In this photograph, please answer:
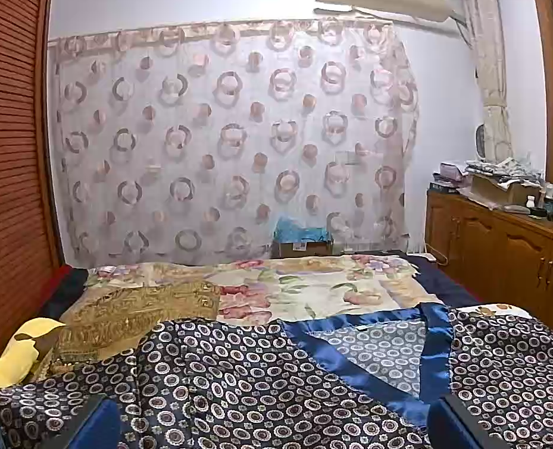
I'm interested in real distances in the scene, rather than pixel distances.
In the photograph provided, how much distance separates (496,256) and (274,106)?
152.2cm

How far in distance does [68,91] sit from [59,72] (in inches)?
6.39

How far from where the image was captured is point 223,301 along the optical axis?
1.237 metres

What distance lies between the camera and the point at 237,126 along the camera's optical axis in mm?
2152

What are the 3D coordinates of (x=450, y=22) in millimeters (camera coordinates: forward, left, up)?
(2150, -1231, 1532)

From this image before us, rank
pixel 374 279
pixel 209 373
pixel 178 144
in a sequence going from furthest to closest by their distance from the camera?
pixel 178 144, pixel 374 279, pixel 209 373

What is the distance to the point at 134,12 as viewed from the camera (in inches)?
75.11

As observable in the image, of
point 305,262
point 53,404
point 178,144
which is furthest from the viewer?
point 178,144

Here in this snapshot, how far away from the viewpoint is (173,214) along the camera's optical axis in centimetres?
219.1

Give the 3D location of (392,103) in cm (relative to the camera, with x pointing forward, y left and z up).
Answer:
(220.6, -73.8, 81.1)

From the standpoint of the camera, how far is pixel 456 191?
208.6 cm

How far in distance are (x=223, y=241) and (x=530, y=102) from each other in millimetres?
2125

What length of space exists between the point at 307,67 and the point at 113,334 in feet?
6.853

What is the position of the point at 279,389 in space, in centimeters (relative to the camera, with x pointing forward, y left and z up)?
(35.4, -0.3, -17.2)

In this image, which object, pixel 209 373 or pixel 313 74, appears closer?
pixel 209 373

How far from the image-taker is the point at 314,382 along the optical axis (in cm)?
36.7

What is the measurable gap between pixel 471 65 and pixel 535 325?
96.62 inches

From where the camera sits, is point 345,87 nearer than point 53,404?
No

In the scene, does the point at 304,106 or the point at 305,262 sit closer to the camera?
the point at 305,262

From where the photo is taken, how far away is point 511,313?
0.502 m

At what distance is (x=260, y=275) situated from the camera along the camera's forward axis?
146.1cm

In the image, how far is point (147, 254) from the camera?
2.210 meters

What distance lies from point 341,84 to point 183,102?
96.9 centimetres
